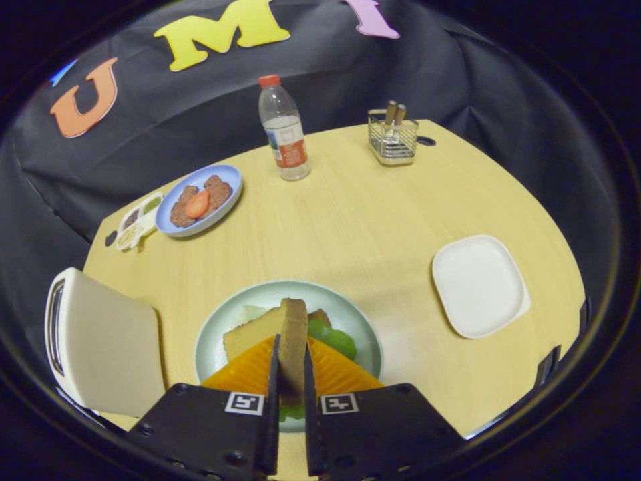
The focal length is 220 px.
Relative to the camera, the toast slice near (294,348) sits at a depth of 0.111 metres.
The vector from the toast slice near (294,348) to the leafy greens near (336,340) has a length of 0.081 metres.
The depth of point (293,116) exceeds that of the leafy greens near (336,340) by 0.110 metres.
